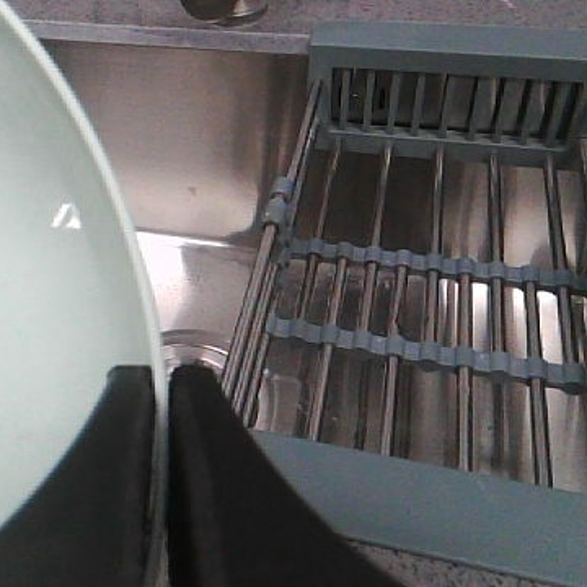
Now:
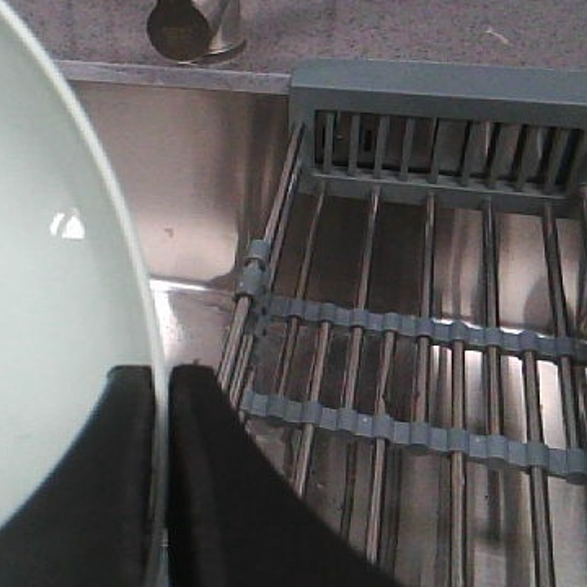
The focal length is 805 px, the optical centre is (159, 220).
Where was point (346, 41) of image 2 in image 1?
[362, 6]
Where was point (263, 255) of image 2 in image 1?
[286, 191]
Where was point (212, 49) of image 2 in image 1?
[236, 12]
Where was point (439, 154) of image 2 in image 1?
[448, 110]
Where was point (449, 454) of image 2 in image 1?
[456, 368]
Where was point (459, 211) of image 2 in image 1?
[467, 164]
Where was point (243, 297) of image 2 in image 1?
[269, 227]
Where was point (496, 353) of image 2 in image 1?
[500, 283]
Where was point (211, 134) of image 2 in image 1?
[234, 93]
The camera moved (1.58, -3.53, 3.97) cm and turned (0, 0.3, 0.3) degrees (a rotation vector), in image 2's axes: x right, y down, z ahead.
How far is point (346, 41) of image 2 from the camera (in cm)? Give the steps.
Same point in image 1: (362, 6)
Lens distortion: small
Without the rotation = (362, 6) rotated by (0, -0.3, -0.3) degrees = (356, 5)
Parallax in y = 5 − 41 = -36 px
Pixels from centre = 5 − 220 = -215 px
Depth = (focal length × move down − pixels from centre × move ahead) ÷ parallax = (805 × (-3.53) − (-215) × 3.97) ÷ (-36) = (-2841.65 − (-853.55)) ÷ (-36) = -1988.1 ÷ (-36) = 55.2 cm
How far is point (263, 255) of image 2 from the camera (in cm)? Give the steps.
Same point in image 1: (286, 191)
Lens distortion: small
Without the rotation = (286, 191) rotated by (0, -0.3, -0.3) degrees = (282, 190)
Parallax in y = 190 − 255 = -65 px
Pixels from centre = 190 − 220 = -30 px
Depth = (focal length × move down − pixels from centre × move ahead) ÷ parallax = (805 × (-3.53) − (-30) × 3.97) ÷ (-65) = (-2841.65 − (-119.1)) ÷ (-65) = -2722.55 ÷ (-65) = 41.9 cm
